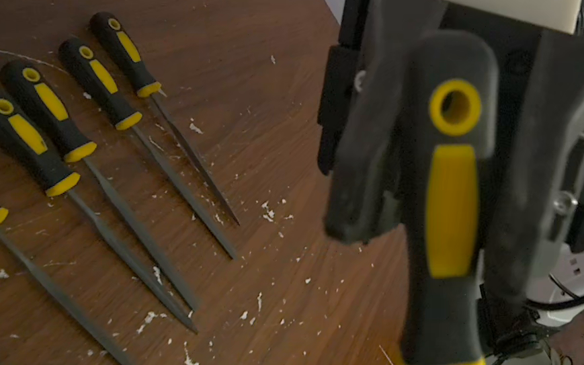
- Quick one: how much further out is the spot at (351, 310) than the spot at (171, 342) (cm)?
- 13.2 centimeters
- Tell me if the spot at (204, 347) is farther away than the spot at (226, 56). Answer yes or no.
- no
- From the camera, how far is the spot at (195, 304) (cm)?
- 34.5 centimeters
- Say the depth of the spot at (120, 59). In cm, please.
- 36.2 centimeters
